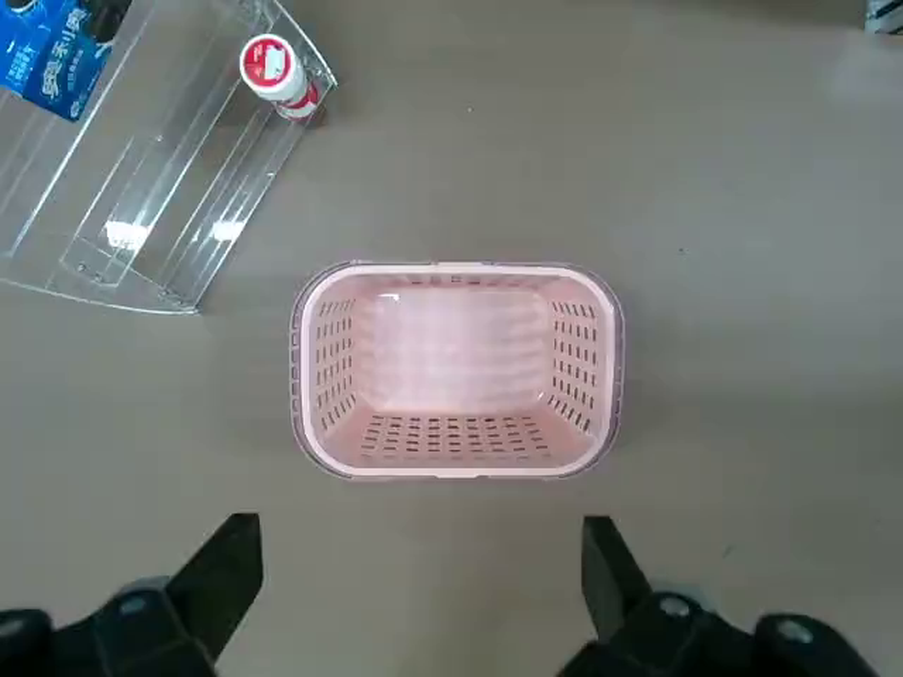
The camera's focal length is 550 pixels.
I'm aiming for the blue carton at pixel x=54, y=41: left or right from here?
My answer: left.

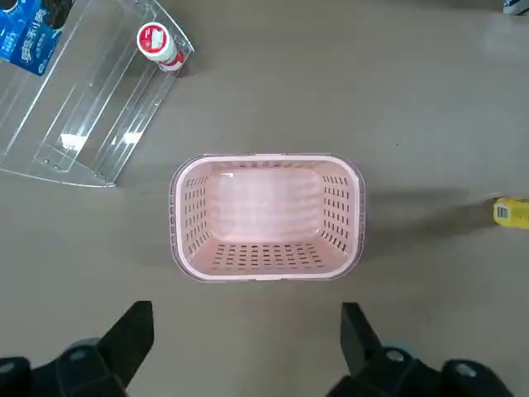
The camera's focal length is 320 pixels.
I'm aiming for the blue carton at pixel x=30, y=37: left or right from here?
My answer: left.

